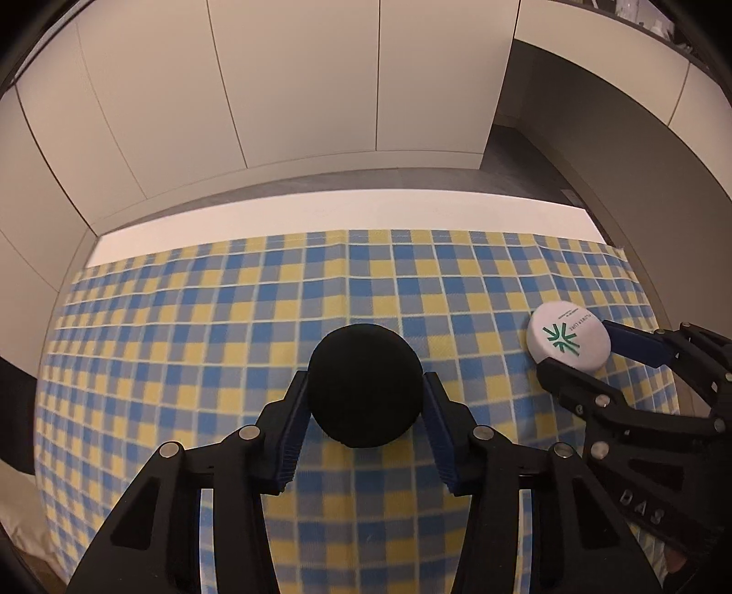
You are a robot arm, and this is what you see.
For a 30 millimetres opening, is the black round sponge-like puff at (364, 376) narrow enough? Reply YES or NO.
NO.

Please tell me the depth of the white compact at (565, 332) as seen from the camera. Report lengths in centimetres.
From where the picture was taken, the white compact at (565, 332) is about 12.5 centimetres away.

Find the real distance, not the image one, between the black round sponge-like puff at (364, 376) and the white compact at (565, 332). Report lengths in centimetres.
The straight-line distance between the black round sponge-like puff at (364, 376) and the white compact at (565, 332) is 11.3 centimetres.

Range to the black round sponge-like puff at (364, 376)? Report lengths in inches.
The range from the camera to the black round sponge-like puff at (364, 376) is 4.2 inches.

